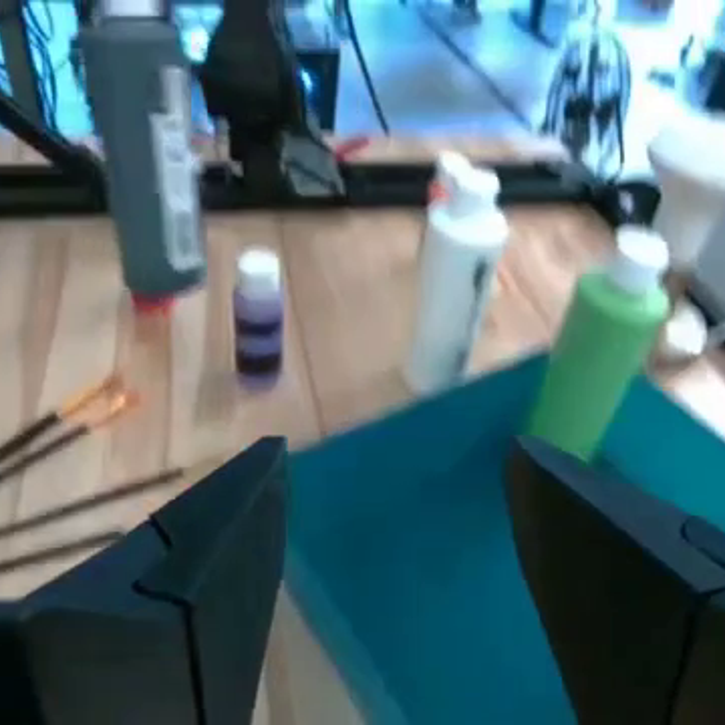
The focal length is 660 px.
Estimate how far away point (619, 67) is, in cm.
245.8
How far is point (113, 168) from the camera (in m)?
0.326
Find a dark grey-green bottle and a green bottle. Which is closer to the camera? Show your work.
Dark grey-green bottle: pixel (135, 59), depth ≈ 29.6 cm
Green bottle: pixel (619, 309), depth ≈ 34.3 cm
Depths: 29.6 < 34.3
Closer: dark grey-green bottle
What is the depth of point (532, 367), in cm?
41.8
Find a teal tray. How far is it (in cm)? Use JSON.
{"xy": [403, 576], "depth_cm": 36.6}
